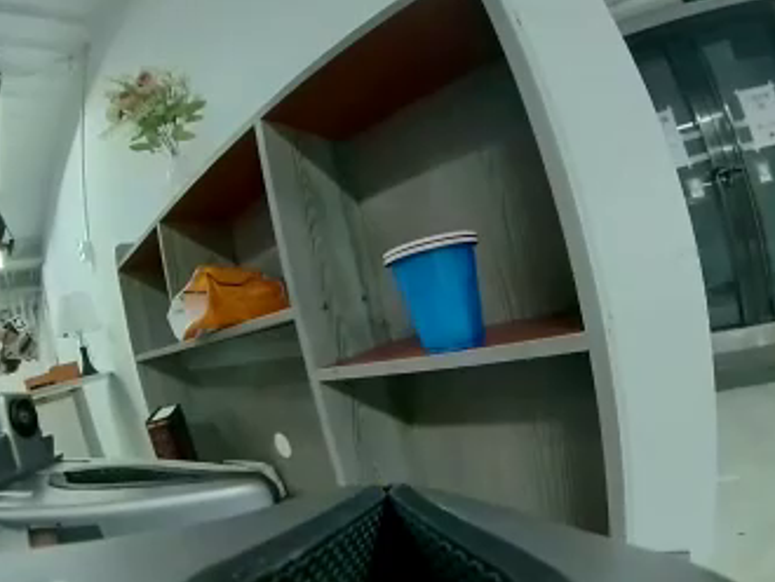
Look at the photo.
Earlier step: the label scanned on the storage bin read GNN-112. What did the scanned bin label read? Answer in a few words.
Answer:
It read GNN-112
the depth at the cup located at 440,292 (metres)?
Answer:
0.249 m
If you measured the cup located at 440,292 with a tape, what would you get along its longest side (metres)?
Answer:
0.083 m
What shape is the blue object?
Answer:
It is round and tapered, wider at the top than at the bottom.
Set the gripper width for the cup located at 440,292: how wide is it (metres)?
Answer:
0.057 m
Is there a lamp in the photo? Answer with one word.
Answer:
Yes
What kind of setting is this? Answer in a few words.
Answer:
Indoors, beside a shelving unit
